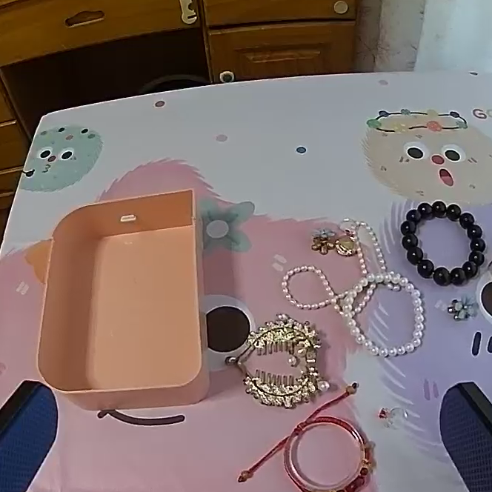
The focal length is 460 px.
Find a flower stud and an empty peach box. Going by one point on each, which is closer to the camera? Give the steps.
Flower stud: pixel (461, 307), depth ≈ 35.4 cm
Empty peach box: pixel (124, 296), depth ≈ 39.1 cm
Compare the depths: 35.4 < 39.1
Answer: flower stud
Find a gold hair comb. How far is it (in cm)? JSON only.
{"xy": [285, 363], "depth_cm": 34.7}
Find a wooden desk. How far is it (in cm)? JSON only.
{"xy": [128, 0], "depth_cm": 81.0}
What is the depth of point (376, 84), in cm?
55.0
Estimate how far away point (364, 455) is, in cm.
29.5
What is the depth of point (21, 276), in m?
0.41
